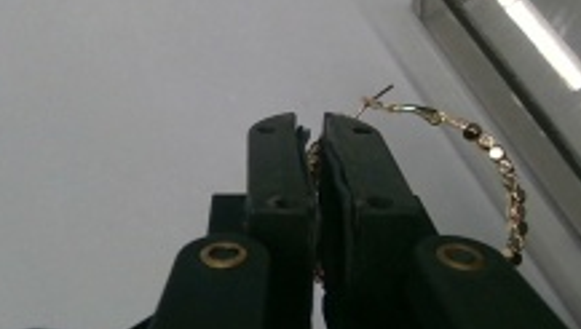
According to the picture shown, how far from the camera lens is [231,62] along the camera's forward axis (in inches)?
6.95

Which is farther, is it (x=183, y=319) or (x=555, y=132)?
(x=555, y=132)

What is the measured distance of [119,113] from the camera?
17.8 centimetres

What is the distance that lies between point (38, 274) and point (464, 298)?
14.3cm

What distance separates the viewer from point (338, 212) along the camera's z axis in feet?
0.27

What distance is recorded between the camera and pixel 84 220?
0.565 ft

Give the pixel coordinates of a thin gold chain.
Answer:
[502,164]

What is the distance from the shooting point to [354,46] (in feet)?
0.56

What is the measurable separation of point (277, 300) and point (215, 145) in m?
0.10

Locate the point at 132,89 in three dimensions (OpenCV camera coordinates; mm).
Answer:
(-50, -24, 180)

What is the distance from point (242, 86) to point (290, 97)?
0.01 metres

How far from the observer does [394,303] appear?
7.6cm

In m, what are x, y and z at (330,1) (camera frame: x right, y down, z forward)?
(0.012, -0.050, 0.176)

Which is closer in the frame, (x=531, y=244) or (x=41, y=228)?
(x=531, y=244)

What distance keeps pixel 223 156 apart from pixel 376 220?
0.10m

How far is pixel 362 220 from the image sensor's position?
0.240 ft

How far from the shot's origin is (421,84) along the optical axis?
16.6cm
